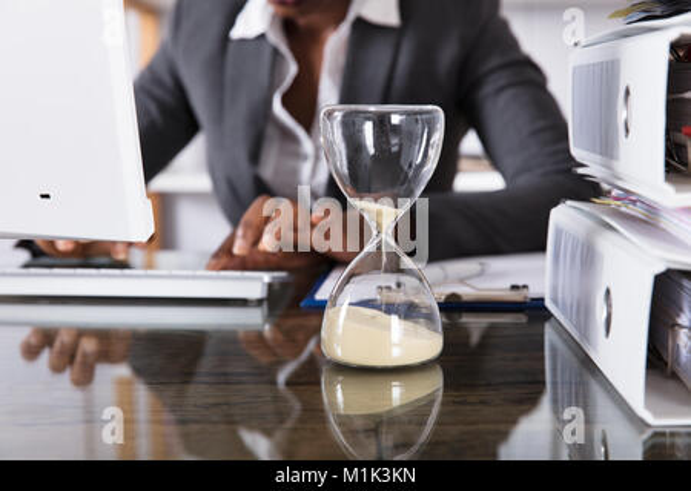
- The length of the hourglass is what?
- 150mm
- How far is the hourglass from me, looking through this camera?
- 715mm
